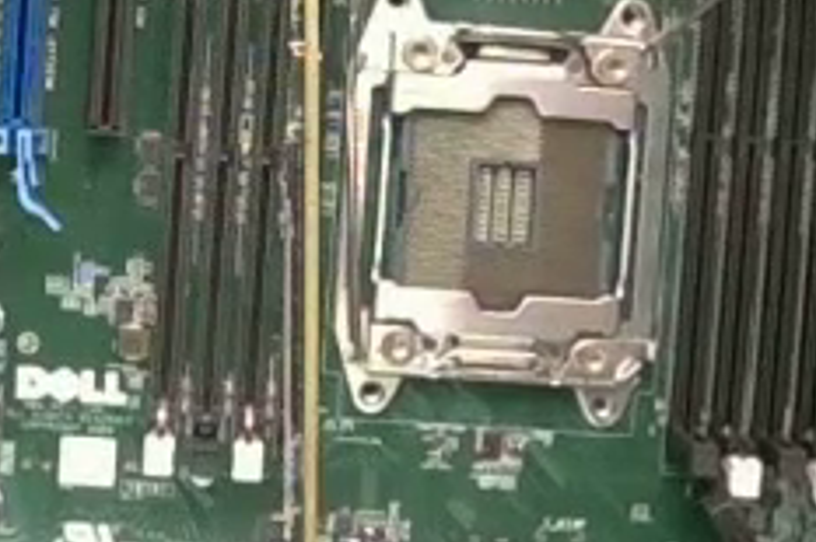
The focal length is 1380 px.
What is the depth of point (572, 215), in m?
0.329
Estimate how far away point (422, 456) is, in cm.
33.3
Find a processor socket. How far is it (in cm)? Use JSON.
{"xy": [502, 148], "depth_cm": 32.8}
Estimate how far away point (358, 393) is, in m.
0.332
